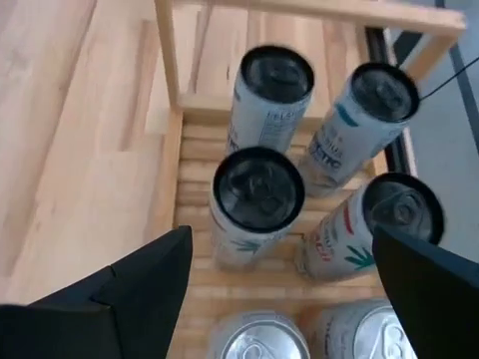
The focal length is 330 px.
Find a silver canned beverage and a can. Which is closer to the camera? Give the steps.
Silver canned beverage: at (256, 334), depth ≈ 19.5 cm
Can: at (274, 76), depth ≈ 23.1 cm
Depths: 19.5 < 23.1
Answer: silver canned beverage
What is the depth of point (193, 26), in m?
0.445
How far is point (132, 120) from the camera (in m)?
0.376
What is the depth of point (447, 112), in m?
1.514
